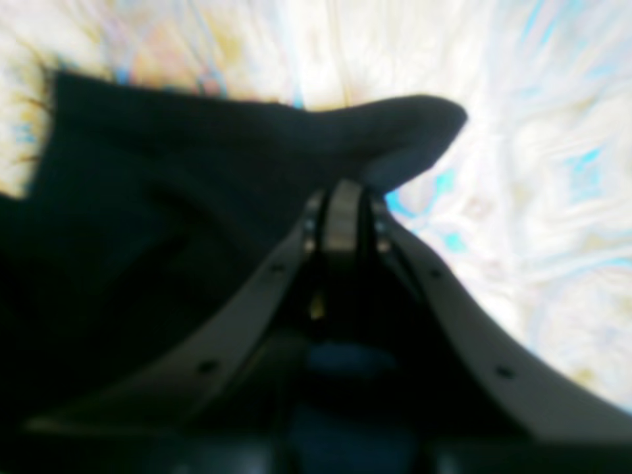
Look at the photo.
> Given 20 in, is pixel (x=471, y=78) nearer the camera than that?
yes
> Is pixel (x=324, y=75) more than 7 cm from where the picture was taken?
yes
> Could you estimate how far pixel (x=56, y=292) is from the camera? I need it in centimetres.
17.1 cm
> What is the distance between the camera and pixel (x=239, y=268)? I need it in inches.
6.6 in
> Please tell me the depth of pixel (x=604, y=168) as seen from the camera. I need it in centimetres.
18.1 cm
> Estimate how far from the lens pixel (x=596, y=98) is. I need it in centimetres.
17.9 cm
